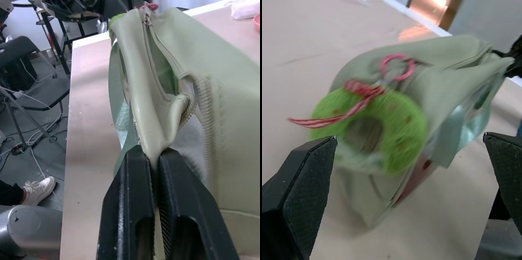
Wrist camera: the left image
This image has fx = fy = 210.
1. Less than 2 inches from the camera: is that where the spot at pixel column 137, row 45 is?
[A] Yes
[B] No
[B]
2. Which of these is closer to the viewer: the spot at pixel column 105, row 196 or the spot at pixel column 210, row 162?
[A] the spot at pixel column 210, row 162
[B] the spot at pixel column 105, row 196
[B]
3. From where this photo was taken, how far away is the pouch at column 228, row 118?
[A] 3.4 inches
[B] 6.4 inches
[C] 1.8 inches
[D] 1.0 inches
[A]
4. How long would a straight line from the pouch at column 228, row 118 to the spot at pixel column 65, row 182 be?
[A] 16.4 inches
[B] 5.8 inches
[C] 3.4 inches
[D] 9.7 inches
[D]
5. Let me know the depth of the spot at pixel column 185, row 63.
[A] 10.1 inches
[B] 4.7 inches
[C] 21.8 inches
[B]
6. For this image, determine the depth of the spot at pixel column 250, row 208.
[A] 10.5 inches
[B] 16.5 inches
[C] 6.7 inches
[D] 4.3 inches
[D]
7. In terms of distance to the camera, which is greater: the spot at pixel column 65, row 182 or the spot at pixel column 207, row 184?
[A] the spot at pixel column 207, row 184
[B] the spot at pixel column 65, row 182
[B]
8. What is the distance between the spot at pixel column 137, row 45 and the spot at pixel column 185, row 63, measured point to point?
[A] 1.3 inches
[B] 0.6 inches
[A]
